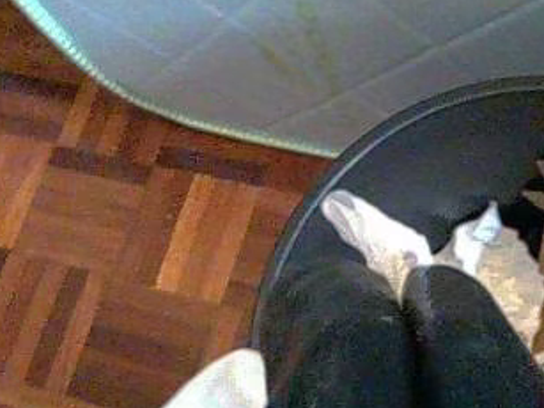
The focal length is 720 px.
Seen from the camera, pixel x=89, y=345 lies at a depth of 0.69 metres.
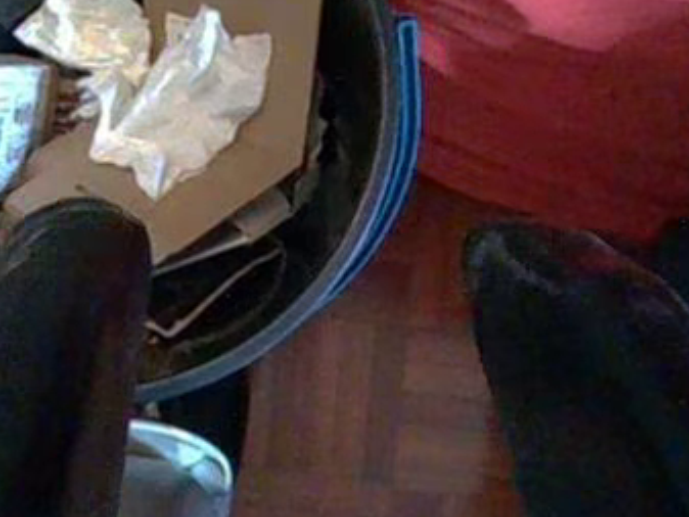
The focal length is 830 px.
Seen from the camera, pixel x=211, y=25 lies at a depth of 0.40 metres.
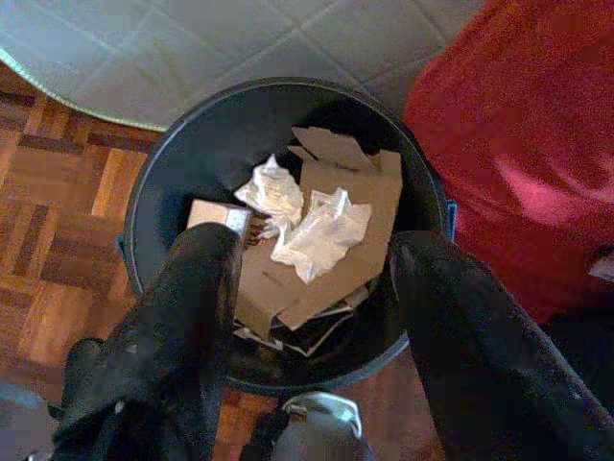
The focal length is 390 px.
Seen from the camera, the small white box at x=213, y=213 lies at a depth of 0.39 metres.
